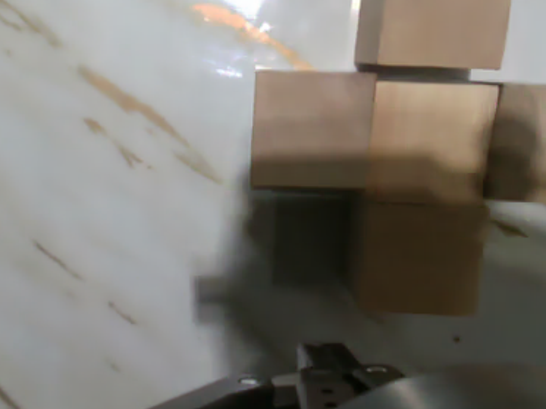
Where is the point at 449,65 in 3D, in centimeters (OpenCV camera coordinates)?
(8.3, -6.6, 32.6)

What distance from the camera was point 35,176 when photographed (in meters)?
0.391

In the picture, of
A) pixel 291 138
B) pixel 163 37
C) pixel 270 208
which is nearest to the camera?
pixel 291 138

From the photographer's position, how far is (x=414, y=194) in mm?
341

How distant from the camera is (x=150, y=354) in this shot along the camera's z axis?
41.9cm

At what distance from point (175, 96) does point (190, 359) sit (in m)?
0.167

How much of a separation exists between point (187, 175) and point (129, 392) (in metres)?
0.149

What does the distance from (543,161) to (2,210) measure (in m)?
0.304

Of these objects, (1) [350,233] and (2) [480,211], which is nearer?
(2) [480,211]

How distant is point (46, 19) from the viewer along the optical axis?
371mm

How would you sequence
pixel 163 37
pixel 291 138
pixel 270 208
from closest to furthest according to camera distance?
pixel 291 138 → pixel 163 37 → pixel 270 208

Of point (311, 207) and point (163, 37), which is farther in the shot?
point (311, 207)

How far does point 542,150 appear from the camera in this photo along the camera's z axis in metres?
0.338

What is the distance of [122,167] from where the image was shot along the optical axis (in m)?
0.392

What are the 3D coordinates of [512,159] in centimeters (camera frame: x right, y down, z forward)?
(11.7, -2.2, 33.8)

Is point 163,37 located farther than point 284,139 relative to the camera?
Yes

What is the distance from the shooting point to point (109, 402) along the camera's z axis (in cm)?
42.6

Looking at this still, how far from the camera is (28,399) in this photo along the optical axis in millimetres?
423

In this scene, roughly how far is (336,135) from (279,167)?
0.032 meters

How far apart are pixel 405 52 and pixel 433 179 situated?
2.54 inches

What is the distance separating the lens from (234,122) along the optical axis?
38.8 cm

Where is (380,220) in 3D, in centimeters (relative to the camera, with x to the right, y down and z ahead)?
(5.4, 0.8, 34.3)

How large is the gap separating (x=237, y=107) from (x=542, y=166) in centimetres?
16.3
